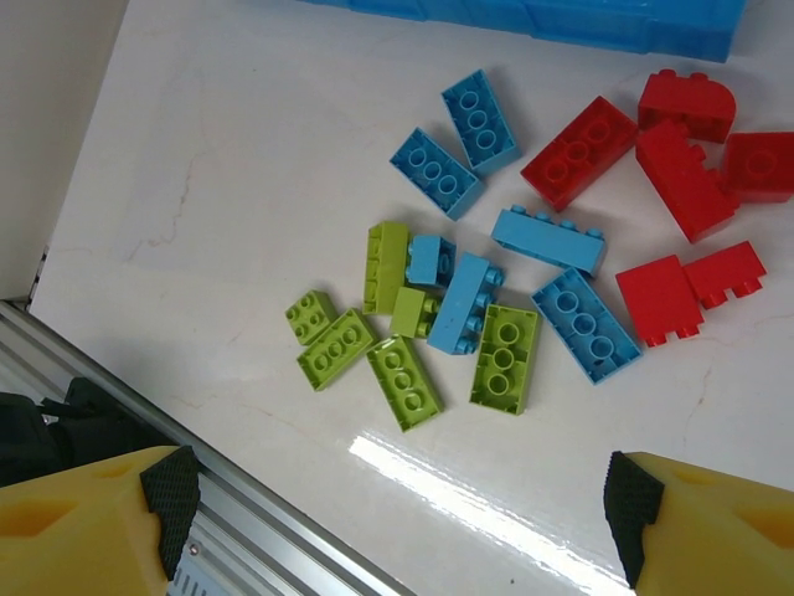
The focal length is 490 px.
Is the lime green brick at <349, 335> located on the left relative to the gripper in this image? Return a boolean. true
From the tips of the fingers, how far forward along the approach axis is the blue lego at <588, 329> (cm)? Answer in a sentence. The along-axis distance from the fingertips to the blue lego at <588, 329> works out to 17.9 cm.
How far is it, along the gripper's heading, from the fingertips to the lime green brick at <349, 335> (cm)? Answer in a sentence. Ignoring sideways offset, the lime green brick at <349, 335> is ahead of the fingertips along the tool axis by 24.7 cm.
How big is the sideways gap from the hand to the blue lego at <588, 329>, and which way (cm)? Answer in a sentence. The lateral offset of the blue lego at <588, 329> from the gripper fingertips is 11.1 cm to the right.
